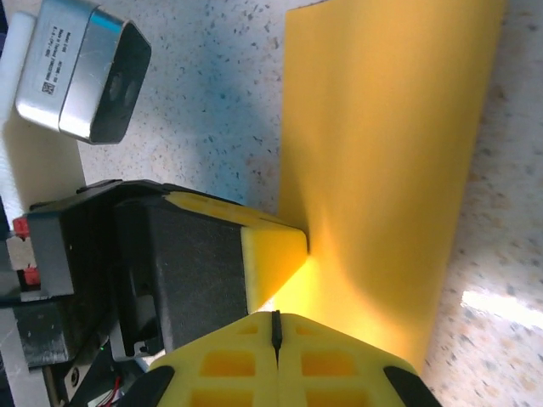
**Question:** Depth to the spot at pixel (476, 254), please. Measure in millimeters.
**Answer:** Somewhere near 102 millimeters.

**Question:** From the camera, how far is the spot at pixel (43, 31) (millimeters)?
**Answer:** Roughly 101 millimeters.

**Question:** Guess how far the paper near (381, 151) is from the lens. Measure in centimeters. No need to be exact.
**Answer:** Close to 11 centimeters.

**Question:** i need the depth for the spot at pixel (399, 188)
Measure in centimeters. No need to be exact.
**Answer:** 11 centimeters from the camera.

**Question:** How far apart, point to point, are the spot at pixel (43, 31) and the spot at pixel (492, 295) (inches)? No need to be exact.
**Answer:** That's roughly 6 inches.

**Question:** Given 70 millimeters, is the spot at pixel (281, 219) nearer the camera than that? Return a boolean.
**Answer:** false

